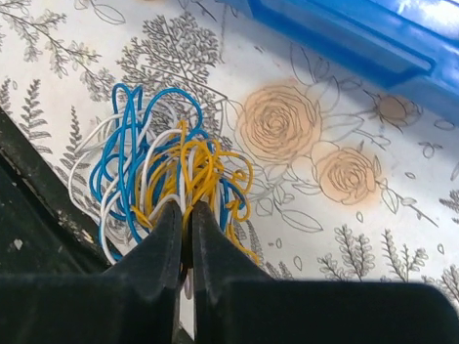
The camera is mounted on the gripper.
**The blue tray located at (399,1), left or right of the fingertips, and how much? Round it.**
The left/right displacement of the blue tray relative to the tool tip is 10 centimeters right.

**The floral table cover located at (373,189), left or right of the fingertips, and how much? Round it.**
The left/right displacement of the floral table cover relative to the tool tip is 9 centimeters right.

**Project the fingertip-to-blue tray vector onto the approach axis: how long is it? Round it.**
Measured along the approach axis, the fingertips are short of the blue tray by 9 centimeters.

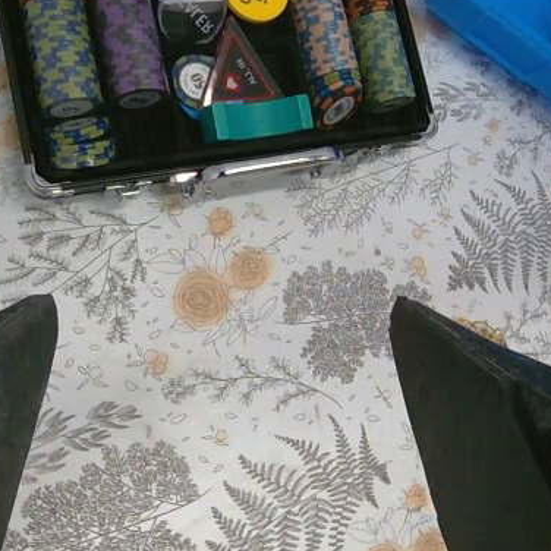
**Project the fingertip-to-floral table cover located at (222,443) vector onto the approach axis: how long is it? Round it.**
Measured along the approach axis, the fingertips are short of the floral table cover by 6 centimeters.

